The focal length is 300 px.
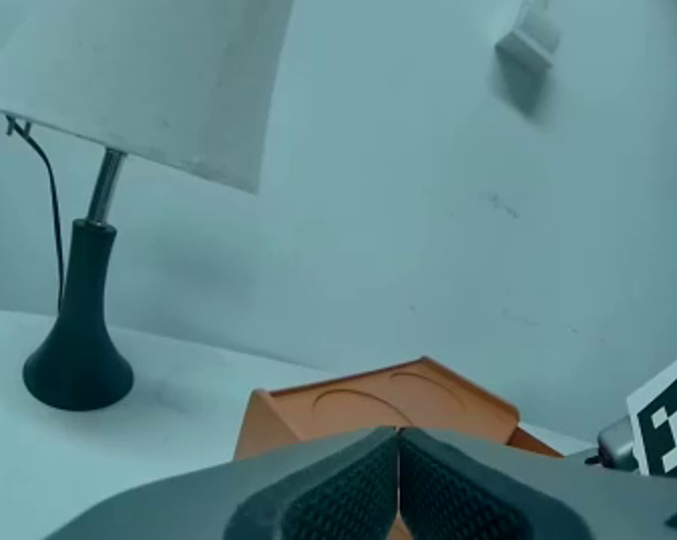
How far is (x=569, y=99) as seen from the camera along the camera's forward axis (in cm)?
38.0

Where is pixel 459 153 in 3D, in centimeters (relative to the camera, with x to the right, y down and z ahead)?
(16.1, -16.3, 38.0)

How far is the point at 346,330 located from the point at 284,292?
0.315ft

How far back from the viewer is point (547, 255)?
1.392 ft

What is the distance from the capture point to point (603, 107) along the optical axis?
0.389m

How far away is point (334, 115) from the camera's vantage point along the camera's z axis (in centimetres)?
35.5

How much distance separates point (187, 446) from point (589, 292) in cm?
64.3

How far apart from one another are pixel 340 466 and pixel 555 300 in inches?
20.55

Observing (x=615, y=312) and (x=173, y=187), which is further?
(x=615, y=312)

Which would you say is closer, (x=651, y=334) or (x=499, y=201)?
(x=499, y=201)

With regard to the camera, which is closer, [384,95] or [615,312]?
[384,95]

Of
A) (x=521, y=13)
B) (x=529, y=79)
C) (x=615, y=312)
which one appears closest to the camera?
(x=521, y=13)

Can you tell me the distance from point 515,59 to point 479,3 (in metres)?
0.104

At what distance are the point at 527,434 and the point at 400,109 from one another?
1.375ft

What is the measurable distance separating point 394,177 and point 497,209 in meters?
0.164

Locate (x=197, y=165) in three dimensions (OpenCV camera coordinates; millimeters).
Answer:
(-73, -53, 149)

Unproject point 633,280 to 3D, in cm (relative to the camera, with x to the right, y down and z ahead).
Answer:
(62.3, 1.9, 46.4)

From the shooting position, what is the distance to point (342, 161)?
36.6cm

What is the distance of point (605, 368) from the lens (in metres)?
0.495

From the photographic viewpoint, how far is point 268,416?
0.174 meters

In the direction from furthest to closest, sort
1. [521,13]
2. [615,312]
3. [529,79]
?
1. [615,312]
2. [529,79]
3. [521,13]

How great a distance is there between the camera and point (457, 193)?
15.32 inches

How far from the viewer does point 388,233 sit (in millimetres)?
388
